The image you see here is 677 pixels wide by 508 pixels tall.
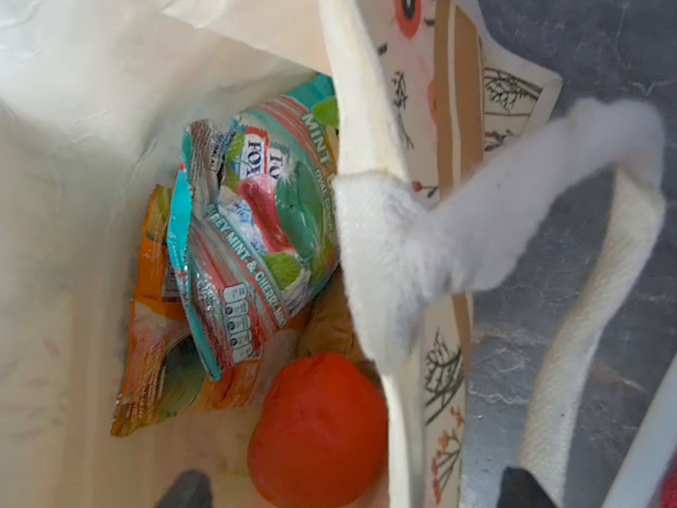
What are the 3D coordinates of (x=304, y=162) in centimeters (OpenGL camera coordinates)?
(-1.8, 4.9, -29.9)

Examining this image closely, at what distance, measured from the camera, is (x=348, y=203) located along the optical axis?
107 millimetres

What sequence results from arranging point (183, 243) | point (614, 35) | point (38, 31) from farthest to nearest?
point (614, 35)
point (183, 243)
point (38, 31)

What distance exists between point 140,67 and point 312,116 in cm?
9.6

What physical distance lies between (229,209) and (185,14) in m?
0.150

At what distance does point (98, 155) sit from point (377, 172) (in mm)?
226

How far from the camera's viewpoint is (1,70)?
8.75 inches

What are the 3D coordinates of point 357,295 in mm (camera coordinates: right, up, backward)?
(4, -7, -106)

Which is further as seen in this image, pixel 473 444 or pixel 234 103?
pixel 473 444

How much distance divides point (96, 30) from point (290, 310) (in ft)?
0.576

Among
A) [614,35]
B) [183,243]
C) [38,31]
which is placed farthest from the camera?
[614,35]

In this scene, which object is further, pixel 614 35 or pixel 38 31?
pixel 614 35

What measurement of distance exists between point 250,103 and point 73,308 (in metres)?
0.141

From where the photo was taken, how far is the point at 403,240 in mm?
102

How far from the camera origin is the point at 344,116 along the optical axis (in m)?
0.108

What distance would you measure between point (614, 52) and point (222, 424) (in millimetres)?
338

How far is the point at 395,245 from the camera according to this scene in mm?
102

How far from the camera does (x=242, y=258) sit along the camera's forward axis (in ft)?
0.985

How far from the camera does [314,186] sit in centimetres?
30.2

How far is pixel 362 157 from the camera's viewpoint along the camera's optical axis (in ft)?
0.348

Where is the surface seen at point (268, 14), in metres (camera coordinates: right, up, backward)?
(-0.021, 0.068, -0.159)

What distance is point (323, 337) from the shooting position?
1.165 ft

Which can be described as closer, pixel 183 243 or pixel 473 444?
pixel 183 243
